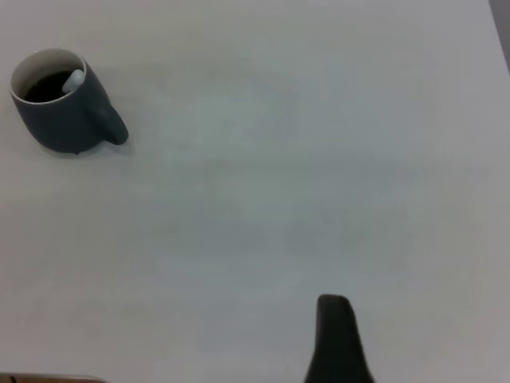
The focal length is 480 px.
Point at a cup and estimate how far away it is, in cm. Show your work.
Position in the image: (68, 124)
Endpoints: (27, 128), (101, 84)
Size in the image = sqrt((101 - 27)^2 + (128 - 84)^2) = 86 px
Real size: about 9.3 cm
Distance from the camera = focal length * real size / size in the image = 480 * 9.3 / 86 = 51.9 cm
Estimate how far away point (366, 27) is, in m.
0.673
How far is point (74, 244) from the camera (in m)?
0.511
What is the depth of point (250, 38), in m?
0.660
